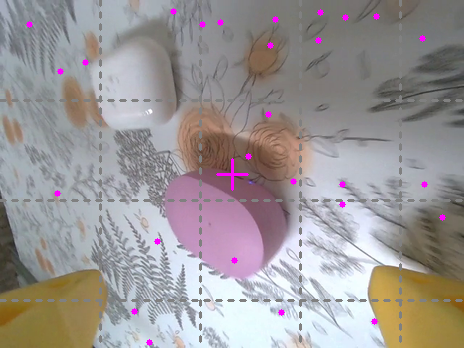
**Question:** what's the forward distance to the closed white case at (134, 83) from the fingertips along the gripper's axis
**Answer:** About 0.075 m

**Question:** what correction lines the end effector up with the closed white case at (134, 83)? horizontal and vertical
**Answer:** 0.049 m left / 0.053 m up

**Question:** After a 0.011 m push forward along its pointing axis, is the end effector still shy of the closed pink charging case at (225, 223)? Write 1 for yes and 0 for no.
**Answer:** 1

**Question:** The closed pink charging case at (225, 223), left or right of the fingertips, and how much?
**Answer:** 0.005 m left

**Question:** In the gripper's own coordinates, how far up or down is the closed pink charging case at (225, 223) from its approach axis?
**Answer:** 0.004 m up

